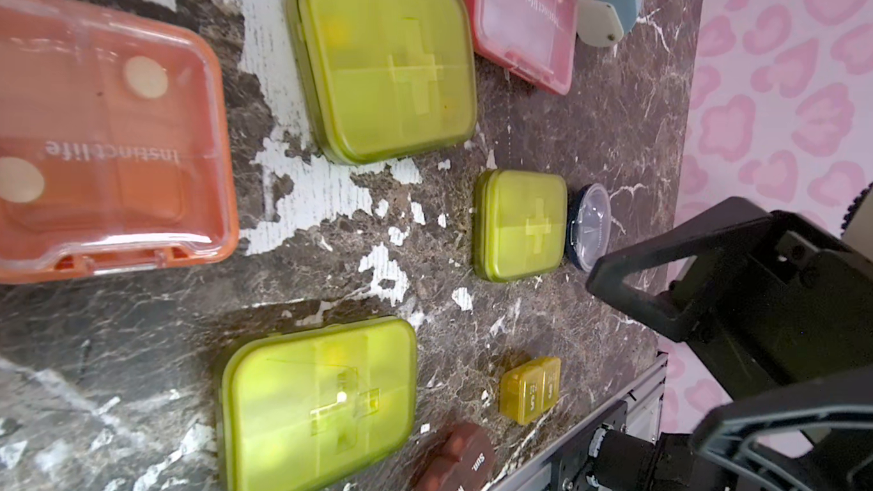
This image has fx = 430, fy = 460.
If y coordinates were measured upward from the bottom edge of the photo, which of the yellow-green lid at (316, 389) or the orange pillbox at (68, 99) would have the larger y?
A. the orange pillbox
B. the yellow-green lid
-> A.
If the image were mirrored left to right before planning, on which side, right or left, would the orange pillbox appear?
A. right
B. left
-> A.
Asked to hand over the left-hand one of the two as seen in the picture, which would you give, the orange pillbox or the yellow-green lid?
A. the orange pillbox
B. the yellow-green lid
-> A.
A laser rangefinder at the camera fires one pulse that strikes both the orange pillbox and the yellow-green lid. Does the reflection off the orange pillbox come back earlier?
A. yes
B. no
-> A.
Leaving out the nearer of the yellow-green lid and the orange pillbox to the camera, is the yellow-green lid the one left?
A. yes
B. no
-> A.
